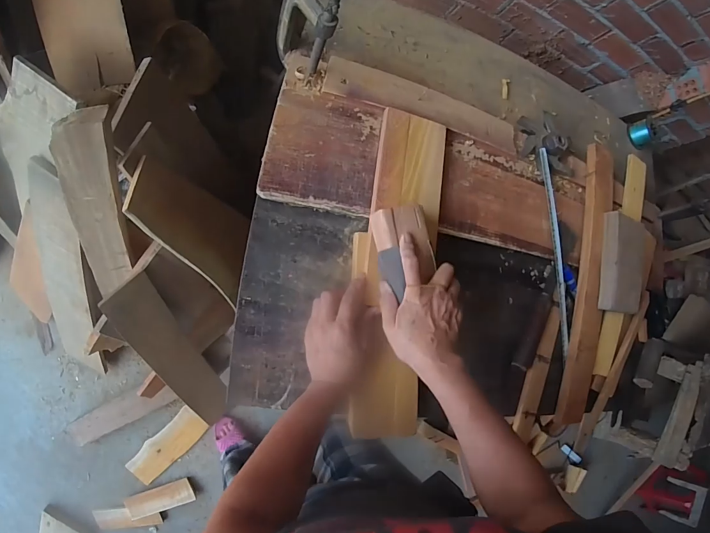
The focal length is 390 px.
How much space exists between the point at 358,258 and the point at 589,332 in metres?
0.437

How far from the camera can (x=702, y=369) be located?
1101 millimetres

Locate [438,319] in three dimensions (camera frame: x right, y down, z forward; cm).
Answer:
(9.5, 5.9, 43.7)

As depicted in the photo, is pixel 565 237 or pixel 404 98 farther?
pixel 565 237

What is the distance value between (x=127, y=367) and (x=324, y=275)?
93.7 centimetres

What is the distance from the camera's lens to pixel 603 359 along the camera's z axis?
2.074 feet

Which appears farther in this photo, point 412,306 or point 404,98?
point 404,98

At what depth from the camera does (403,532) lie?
0.725 ft

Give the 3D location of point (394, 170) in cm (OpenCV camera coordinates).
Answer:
(5.3, -13.2, 52.8)

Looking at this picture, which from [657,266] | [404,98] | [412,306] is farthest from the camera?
[657,266]

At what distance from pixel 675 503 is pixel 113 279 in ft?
9.120

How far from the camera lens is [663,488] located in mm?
1497

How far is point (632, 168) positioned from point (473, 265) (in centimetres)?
46.8

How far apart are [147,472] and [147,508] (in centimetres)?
13.1

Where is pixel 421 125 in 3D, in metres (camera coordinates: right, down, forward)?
(0.092, -0.205, 0.540)

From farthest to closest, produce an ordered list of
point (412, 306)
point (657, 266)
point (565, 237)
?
1. point (657, 266)
2. point (565, 237)
3. point (412, 306)

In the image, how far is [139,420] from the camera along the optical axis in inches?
41.59

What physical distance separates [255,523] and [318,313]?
0.870 feet

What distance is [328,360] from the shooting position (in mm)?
474

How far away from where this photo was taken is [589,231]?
624mm

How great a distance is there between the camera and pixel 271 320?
1.631ft

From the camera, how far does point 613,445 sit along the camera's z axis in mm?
1586
